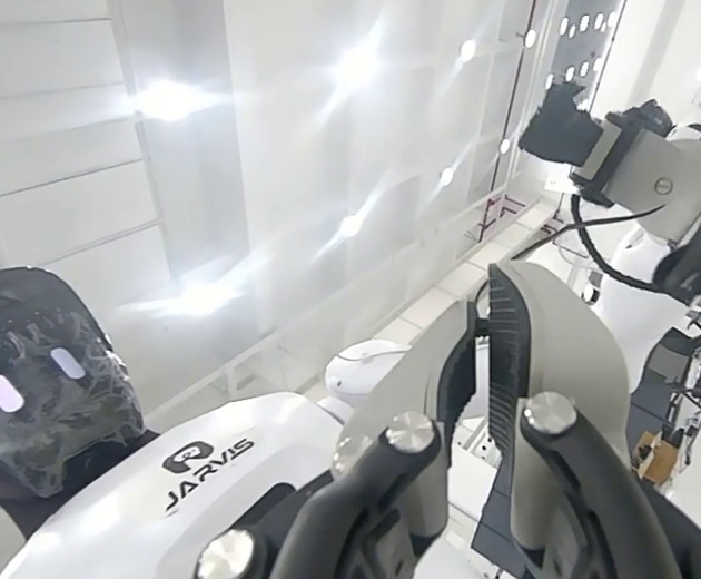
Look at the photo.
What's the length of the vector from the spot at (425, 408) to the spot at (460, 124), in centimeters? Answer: About 771.3 centimeters
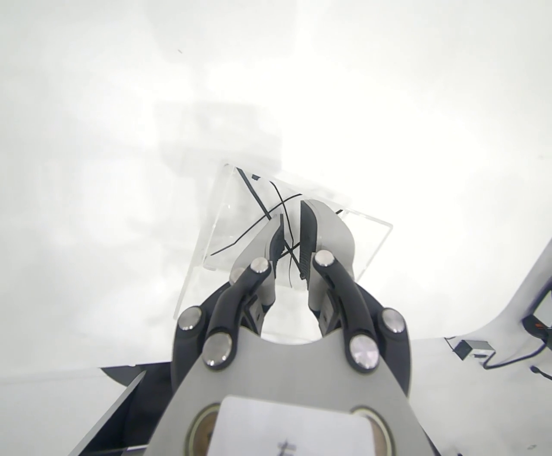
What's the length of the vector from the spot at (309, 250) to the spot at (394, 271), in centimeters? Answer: About 11.5 centimeters
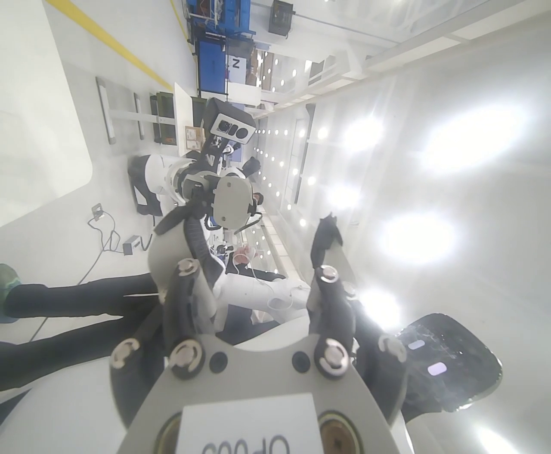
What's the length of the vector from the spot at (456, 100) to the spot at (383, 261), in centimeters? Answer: About 312.5 centimeters
